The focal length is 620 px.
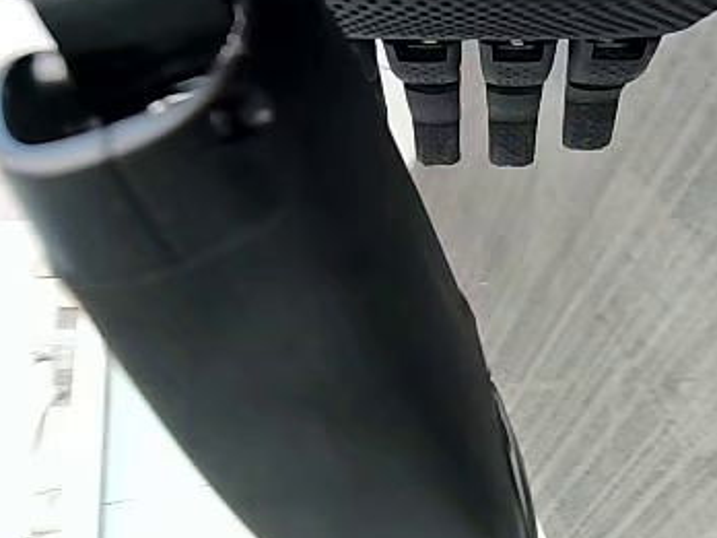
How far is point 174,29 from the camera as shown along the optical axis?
0.051 m

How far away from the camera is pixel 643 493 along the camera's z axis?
917 mm

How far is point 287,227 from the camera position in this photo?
50 millimetres

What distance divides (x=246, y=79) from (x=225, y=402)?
0.089ft

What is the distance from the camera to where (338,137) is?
0.173ft

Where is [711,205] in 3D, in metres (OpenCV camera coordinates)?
(0.469, -0.083, 0.770)

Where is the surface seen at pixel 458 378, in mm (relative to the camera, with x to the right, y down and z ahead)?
(10, 11, 65)

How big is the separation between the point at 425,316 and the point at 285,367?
1.4cm

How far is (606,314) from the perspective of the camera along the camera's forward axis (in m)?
0.987

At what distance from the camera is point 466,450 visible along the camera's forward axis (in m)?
0.066

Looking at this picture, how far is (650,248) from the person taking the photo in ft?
2.900

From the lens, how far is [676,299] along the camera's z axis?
84.0 cm

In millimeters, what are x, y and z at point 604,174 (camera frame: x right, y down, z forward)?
(407, -157, 985)

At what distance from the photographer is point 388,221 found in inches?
2.26

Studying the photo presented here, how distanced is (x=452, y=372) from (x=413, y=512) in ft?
0.047
